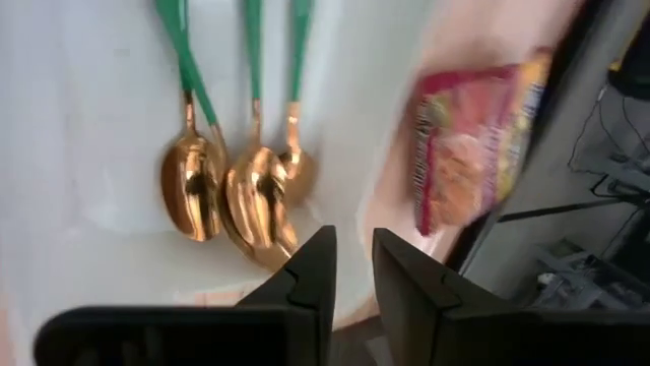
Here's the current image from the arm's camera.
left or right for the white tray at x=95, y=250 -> left
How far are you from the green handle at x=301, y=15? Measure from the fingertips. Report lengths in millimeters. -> 115
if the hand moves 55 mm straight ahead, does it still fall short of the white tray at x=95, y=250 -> No.
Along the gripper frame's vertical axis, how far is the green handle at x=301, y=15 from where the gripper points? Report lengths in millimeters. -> up 76
